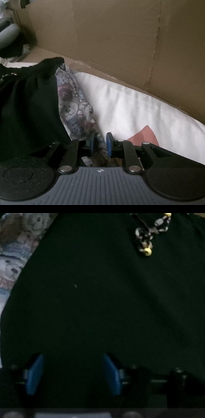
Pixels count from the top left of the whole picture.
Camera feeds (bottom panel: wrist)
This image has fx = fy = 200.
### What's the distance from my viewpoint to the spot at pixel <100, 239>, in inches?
9.3 in, roughly.

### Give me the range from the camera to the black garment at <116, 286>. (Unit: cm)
Somewhere near 23.3 cm.

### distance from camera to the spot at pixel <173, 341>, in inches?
It's 10.2 in away.

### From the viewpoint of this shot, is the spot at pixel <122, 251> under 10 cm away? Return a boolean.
false

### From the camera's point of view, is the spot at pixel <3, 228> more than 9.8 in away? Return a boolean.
false

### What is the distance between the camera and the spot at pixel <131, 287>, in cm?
24.5 cm or so.

